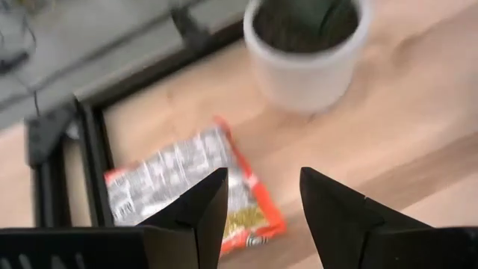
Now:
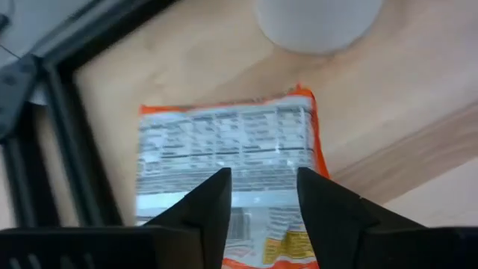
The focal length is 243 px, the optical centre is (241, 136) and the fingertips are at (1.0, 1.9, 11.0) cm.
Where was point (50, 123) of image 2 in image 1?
[78, 153]
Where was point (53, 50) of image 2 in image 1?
[91, 93]
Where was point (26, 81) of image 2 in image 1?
[65, 117]
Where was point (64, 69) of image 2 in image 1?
[97, 107]
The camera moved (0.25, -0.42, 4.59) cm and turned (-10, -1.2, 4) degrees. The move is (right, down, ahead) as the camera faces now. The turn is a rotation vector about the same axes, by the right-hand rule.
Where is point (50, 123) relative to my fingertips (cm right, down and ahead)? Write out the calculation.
Same point in image 1: (78, 153)
Lens distortion: small
With the camera's turn undone = (78, 153) rotated by (10, 1.2, -4) degrees = (86, 122)
Shift in x = 86 - 50 = 36 px
Pixels from centre = 86 - 241 = -155 px
Depth = (focal length · move right - pixels from centre · move ahead) / shift = (243 · 0.25 - (-155) · 4.59) / 36 = (60.75 - (-711.45)) / 36 = 772.2 / 36 = 21.5 cm
Right of the camera ≈ -17.2 cm
Down from the camera ≈ -1.2 cm
From the fingertips = (right, down, depth) - fingertips = (-17.2, -1.2, 21.5) - (1.0, 1.9, 11.0) = (-18.2, -3.1, 10.5) cm
If I closed now, would that point be between the fingertips? no
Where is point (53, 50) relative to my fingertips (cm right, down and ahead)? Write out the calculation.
Same point in image 1: (91, 93)
Lens distortion: small
With the camera's turn undone = (91, 93) rotated by (10, 1.2, -4) degrees = (87, 59)
Shift in x = 87 - 53 = 34 px
Pixels from centre = 87 - 241 = -154 px
Depth = (focal length · move right - pixels from centre · move ahead) / shift = (243 · 0.25 - (-154) · 4.59) / 34 = (60.75 - (-706.86)) / 34 = 767.61 / 34 = 22.6 cm
Right of the camera ≈ -17.7 cm
Down from the camera ≈ -8.1 cm
From the fingertips = (right, down, depth) - fingertips = (-17.7, -8.1, 22.6) - (1.0, 1.9, 11.0) = (-18.7, -10.0, 11.6) cm
If I closed now, would that point be between the fingertips? no
